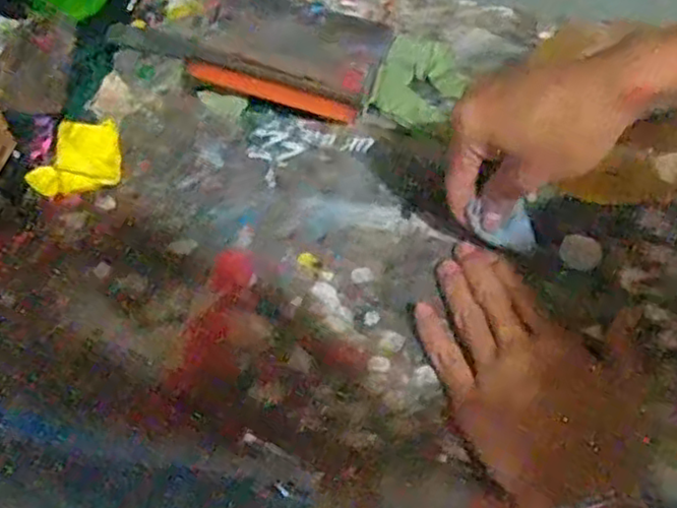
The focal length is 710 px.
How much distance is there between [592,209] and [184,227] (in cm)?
27.6

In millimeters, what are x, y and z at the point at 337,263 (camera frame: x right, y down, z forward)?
(0, 6, 467)

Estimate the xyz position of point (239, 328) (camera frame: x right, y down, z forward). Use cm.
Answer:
(-6.1, 4.6, 44.0)

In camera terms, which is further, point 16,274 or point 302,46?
point 302,46

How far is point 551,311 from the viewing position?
1.417ft

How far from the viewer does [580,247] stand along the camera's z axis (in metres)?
0.46

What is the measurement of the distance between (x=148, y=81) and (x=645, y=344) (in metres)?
0.41

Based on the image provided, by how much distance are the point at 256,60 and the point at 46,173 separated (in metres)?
0.17

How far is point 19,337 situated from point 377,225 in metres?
0.24

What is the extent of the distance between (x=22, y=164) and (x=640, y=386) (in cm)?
43.6

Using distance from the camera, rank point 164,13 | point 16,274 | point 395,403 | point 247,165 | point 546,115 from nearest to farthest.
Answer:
point 546,115 → point 395,403 → point 16,274 → point 247,165 → point 164,13

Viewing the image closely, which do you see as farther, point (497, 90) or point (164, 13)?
point (164, 13)

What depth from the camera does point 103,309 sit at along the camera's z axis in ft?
1.47

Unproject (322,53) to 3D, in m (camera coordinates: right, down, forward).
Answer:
(-0.012, -0.152, 0.537)

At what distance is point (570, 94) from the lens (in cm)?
35.5

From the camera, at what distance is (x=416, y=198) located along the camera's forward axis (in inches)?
19.30

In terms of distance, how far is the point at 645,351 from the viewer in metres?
0.42

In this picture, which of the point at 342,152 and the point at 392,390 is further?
the point at 342,152

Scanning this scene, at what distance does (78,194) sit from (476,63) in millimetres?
319

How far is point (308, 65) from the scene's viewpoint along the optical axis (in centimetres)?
53.1

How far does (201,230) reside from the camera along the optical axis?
485mm

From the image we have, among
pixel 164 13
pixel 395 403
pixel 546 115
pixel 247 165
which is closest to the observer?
pixel 546 115

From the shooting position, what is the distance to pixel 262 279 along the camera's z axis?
0.46 metres
